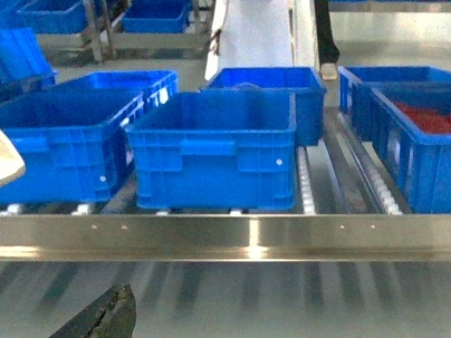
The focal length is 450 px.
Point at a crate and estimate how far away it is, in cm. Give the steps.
Location: (214, 148)
Edge pixels: (133, 150), (294, 150)
Size in pixels = 294 − 133 = 161 px
Actual size ≈ 31.8 cm
Distance from the camera = focal length × actual size ÷ size in pixels = 450 × 31.8 ÷ 161 = 88.9 cm
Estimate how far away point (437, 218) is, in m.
0.841
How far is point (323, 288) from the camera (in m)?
1.315
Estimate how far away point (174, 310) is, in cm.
123.0
